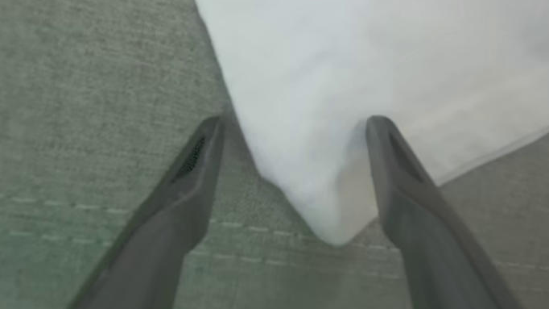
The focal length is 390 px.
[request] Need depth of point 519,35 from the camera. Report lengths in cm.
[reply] 12.2 centimetres
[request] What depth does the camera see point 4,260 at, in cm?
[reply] 9.0 centimetres
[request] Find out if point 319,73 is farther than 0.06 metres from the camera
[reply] yes
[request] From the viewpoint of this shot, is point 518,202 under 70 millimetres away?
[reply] no
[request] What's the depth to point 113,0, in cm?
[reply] 9.1 centimetres
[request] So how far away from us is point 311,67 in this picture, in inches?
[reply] 4.1 inches
